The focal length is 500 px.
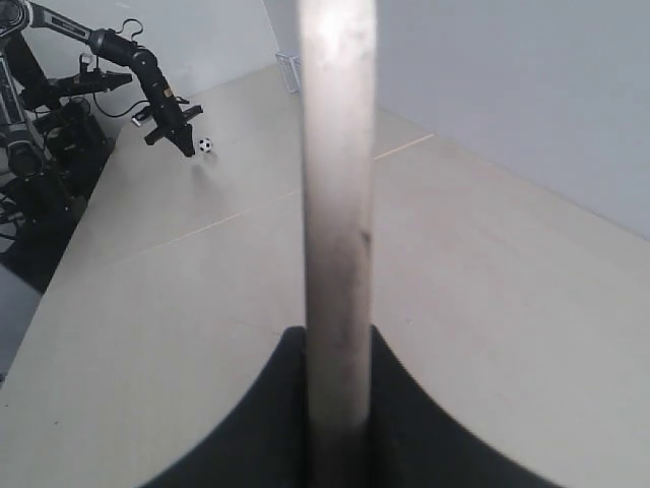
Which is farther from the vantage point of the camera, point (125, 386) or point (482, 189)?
point (482, 189)

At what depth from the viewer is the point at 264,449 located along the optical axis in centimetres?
7.1

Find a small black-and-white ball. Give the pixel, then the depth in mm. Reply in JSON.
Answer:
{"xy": [205, 145], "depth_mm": 1228}

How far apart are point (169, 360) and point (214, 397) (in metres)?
0.099

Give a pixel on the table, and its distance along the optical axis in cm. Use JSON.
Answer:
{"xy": [488, 306], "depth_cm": 46.5}

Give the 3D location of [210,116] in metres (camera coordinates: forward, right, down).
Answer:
(1.515, -0.340, -0.328)

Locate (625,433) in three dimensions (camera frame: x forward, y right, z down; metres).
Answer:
(0.327, 0.196, 0.135)

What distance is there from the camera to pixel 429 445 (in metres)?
0.071

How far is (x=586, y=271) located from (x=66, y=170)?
4.641ft

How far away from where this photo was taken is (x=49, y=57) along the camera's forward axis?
66.49 inches

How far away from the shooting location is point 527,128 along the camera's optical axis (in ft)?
1.933

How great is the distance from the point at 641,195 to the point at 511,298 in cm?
15.0

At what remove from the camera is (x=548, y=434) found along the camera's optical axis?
342 mm

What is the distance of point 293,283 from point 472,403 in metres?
0.274

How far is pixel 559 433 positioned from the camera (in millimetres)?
341

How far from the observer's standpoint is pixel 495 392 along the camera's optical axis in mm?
384

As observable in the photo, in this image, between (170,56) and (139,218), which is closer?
(139,218)

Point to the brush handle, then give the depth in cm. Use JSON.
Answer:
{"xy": [337, 203], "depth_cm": 7.2}

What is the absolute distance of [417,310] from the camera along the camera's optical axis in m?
0.490

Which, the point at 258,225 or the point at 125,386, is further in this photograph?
the point at 258,225
